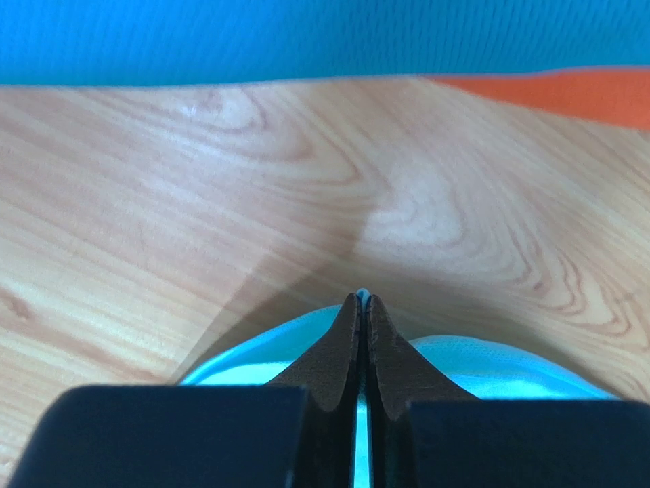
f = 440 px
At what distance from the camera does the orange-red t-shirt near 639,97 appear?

14.0 centimeters

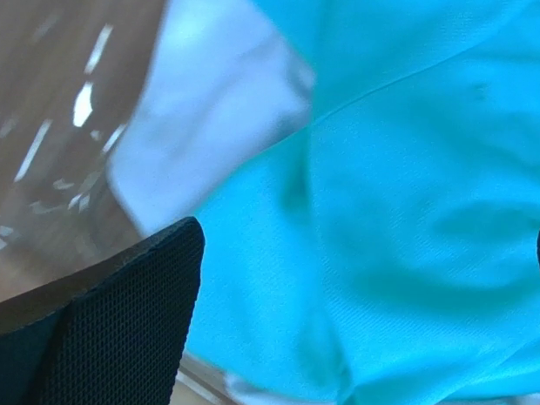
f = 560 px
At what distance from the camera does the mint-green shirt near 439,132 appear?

19.2 centimeters

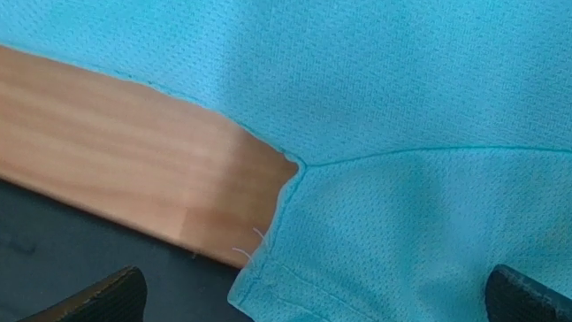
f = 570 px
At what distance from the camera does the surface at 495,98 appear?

13.3 centimeters

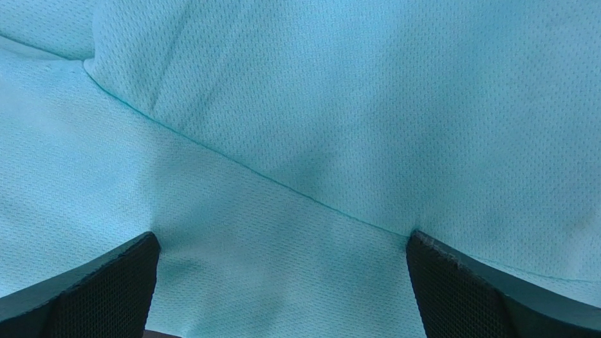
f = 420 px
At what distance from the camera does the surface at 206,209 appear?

14.3 centimeters

